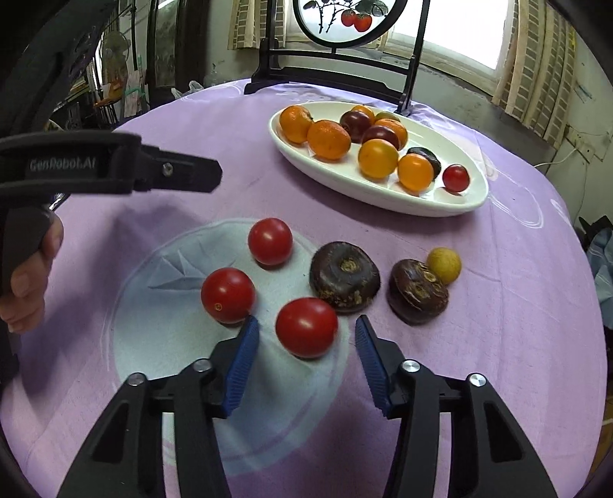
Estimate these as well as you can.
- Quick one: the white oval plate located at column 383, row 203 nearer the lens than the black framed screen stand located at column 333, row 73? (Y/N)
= Y
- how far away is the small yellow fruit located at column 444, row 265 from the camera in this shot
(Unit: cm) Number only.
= 14
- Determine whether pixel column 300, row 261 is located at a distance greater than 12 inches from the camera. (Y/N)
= N
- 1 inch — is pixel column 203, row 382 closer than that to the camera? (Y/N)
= N
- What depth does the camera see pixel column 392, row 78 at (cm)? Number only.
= 77
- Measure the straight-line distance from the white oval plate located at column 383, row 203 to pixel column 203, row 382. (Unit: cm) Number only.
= 15
